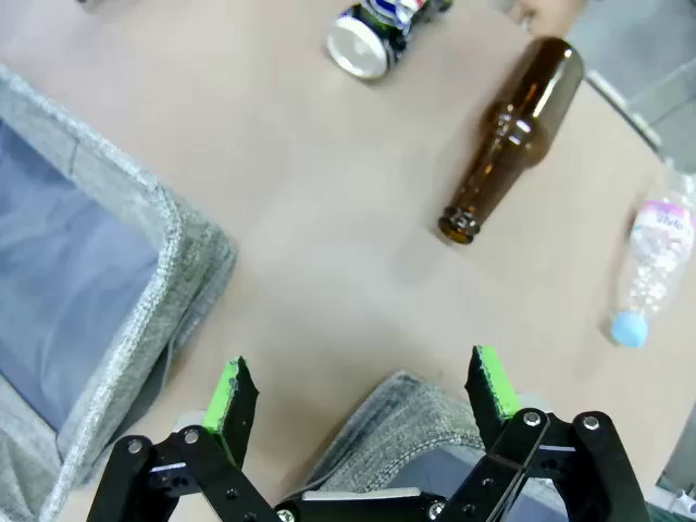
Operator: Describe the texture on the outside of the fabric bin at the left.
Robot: Woven, flecked grey fabric
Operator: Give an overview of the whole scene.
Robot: A black two-fingered gripper with green pads on its tips reaches over a light beige table. On the table are a brown glass bottle, a clear plastic bottle with a blue cap, and a drink can, all lying on their sides. Grey fabric bins sit at the left and at the bottom, partly out of view.
Operator: I need the actual distance from the blue can at (x=375, y=33) to the CAN basket at (x=402, y=418), not the on-screen one.
Robot: 234 mm
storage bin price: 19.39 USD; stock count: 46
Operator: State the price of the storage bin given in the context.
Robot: The storage bin's price is 19.39 USD.
Operator: Can you tell if the blue can at (x=375, y=33) is more than 430 mm away from the camera?
Robot: No
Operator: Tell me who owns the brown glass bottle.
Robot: I can't tell from the photo who owns the brown bottle.
